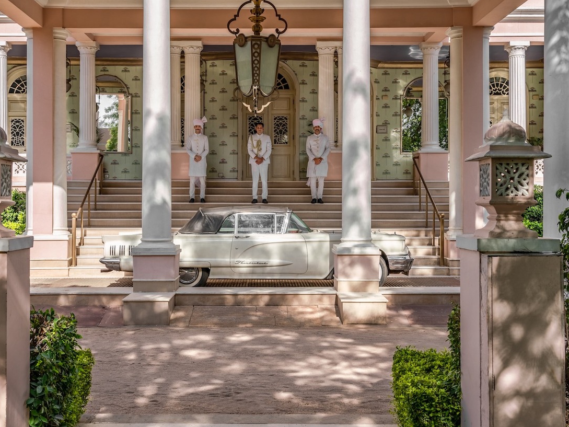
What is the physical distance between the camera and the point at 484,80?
43.1 feet

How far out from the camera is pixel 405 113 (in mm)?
21621

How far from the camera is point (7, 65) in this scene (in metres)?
18.5

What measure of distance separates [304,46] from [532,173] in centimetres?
1679

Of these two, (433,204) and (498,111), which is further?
(498,111)

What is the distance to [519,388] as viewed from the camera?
3.62 metres

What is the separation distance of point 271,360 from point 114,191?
10.6 m

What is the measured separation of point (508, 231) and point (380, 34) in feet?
40.5

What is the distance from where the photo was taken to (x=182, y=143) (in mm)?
19252

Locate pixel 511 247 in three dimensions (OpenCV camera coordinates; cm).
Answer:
(126, 19, 363)

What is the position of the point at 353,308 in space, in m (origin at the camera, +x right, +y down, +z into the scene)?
(0.96, 1.32, 8.91)

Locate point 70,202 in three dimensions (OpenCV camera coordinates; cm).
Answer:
(-531, -27, 1568)

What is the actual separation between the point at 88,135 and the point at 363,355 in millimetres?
12604

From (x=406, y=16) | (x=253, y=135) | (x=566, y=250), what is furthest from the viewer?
(x=253, y=135)

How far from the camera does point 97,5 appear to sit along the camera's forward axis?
39.5ft

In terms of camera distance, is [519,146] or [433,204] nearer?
[519,146]

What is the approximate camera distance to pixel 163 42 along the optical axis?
363 inches

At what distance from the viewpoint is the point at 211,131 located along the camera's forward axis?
66.0 ft

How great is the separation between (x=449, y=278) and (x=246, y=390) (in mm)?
7579

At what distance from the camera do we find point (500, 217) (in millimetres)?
3747

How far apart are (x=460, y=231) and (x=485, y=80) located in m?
3.10

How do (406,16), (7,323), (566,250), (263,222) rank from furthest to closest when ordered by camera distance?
(406,16)
(263,222)
(566,250)
(7,323)

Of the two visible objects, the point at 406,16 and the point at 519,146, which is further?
the point at 406,16
